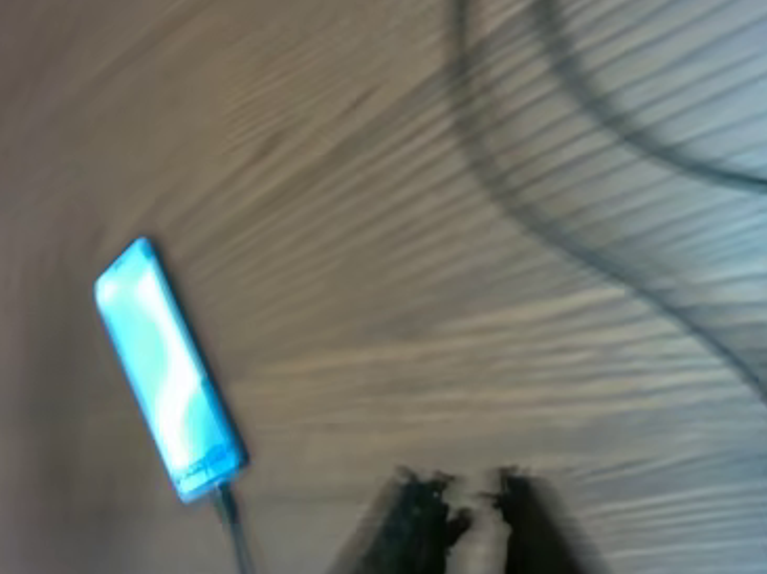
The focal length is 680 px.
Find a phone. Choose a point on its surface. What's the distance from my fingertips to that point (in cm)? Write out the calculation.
Where the fingertips would meet: at (483, 509), depth ≈ 9.5 cm
Phone: at (181, 403), depth ≈ 42.4 cm
Forward = object depth - fingertip depth = 42.4 - 9.5 = 32.9 cm
Right of the fingertips ≈ -18.9 cm
Down from the fingertips ≈ 5.5 cm
Distance = √(forward² + right² + down²) = √(32.9² + (-18.9)² + 5.5²) = 38.3 cm
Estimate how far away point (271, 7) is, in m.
0.352
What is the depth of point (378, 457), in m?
0.355
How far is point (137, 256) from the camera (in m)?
0.425
